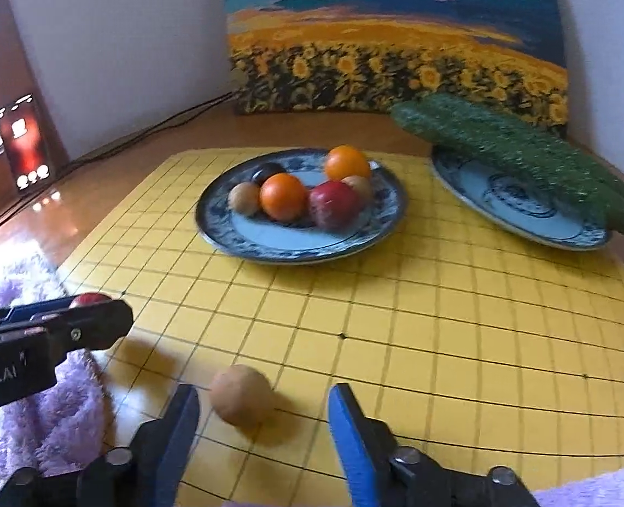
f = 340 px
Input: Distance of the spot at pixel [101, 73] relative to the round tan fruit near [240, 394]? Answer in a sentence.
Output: A string stretched from the round tan fruit near [240, 394] to the spot at pixel [101, 73] would measure 0.546 m.
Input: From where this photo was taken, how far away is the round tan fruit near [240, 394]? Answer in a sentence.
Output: The distance from the camera to the round tan fruit near [240, 394] is 0.116 m.
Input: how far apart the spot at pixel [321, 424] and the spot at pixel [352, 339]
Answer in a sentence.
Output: The distance of the spot at pixel [321, 424] from the spot at pixel [352, 339] is about 0.046 m.
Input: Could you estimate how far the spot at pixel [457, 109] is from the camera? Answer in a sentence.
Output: The camera's distance to the spot at pixel [457, 109] comes out to 0.284 m.
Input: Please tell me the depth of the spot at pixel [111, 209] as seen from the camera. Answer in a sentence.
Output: The spot at pixel [111, 209] appears at a camera distance of 0.288 m.
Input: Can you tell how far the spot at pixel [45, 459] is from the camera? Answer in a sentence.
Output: The z-distance from the camera to the spot at pixel [45, 459] is 0.090 m.
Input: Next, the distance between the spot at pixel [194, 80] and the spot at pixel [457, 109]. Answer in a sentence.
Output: The direct distance between the spot at pixel [194, 80] and the spot at pixel [457, 109] works out to 0.411 m.
